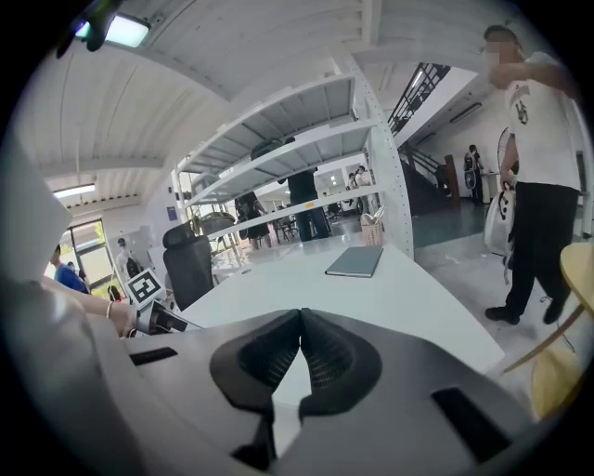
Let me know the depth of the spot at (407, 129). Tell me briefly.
The depth is 323.2 centimetres.
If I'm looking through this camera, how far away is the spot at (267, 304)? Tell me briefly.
Maybe 38.1 centimetres.
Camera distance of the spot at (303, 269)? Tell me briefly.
56.1 centimetres from the camera.
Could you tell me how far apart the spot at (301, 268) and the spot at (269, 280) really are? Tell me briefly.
They're about 13.7 centimetres apart.
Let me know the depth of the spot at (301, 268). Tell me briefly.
I'd estimate 57.6 centimetres.
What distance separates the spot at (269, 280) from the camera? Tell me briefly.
The spot at (269, 280) sits about 54.2 centimetres away.
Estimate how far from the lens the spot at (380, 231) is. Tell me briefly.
I'd say 51.9 centimetres.
